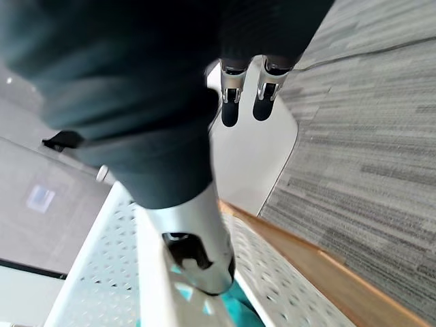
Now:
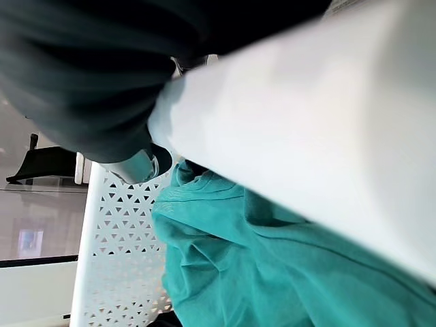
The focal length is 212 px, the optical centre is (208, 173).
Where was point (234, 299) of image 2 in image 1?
out of view
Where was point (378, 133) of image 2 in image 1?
out of view
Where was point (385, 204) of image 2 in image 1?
out of view
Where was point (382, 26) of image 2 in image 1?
out of view
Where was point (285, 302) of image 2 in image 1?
out of view
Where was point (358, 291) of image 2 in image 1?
out of view
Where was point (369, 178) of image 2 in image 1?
out of view
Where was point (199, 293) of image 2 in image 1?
out of view
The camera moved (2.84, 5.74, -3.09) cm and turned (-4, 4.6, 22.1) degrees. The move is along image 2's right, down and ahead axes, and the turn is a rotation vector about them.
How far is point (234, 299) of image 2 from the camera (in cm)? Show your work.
Same point in image 1: out of view, so can't triangulate
Depth ≈ 12.9 cm
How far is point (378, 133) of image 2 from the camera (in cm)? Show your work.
Same point in image 1: out of view, so can't triangulate
Depth ≈ 3.4 cm
